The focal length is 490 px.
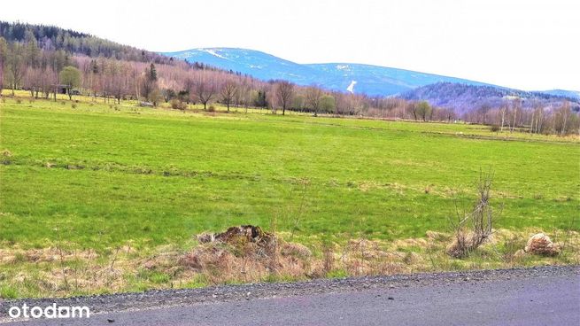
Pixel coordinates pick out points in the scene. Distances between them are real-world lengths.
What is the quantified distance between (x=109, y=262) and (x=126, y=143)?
31766 millimetres

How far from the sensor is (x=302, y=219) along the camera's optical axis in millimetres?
19828

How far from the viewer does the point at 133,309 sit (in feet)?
23.5

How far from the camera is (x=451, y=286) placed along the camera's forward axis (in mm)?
8883

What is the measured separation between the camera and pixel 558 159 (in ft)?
192

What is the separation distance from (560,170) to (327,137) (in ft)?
104

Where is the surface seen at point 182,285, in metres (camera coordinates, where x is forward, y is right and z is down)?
(9.52, -2.10, 2.40)

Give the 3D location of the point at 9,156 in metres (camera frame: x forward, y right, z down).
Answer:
(30.06, -17.36, -0.41)

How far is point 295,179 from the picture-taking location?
30.9m

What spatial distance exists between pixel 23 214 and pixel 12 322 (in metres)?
11.9

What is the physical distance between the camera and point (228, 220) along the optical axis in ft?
61.8

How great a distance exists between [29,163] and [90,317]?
25.3 metres

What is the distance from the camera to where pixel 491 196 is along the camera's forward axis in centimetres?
2892

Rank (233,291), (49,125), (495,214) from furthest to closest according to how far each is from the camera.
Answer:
(49,125) > (495,214) > (233,291)

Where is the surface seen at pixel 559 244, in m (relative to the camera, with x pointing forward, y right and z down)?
(14.39, 7.97, 2.43)

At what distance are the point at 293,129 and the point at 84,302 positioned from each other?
232 ft

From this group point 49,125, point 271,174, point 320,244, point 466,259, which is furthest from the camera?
point 49,125

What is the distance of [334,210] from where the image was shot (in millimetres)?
22062

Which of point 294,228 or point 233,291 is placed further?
point 294,228

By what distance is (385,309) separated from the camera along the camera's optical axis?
7625mm

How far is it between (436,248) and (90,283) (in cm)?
1062

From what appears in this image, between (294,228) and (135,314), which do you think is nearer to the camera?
(135,314)

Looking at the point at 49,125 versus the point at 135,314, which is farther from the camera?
the point at 49,125
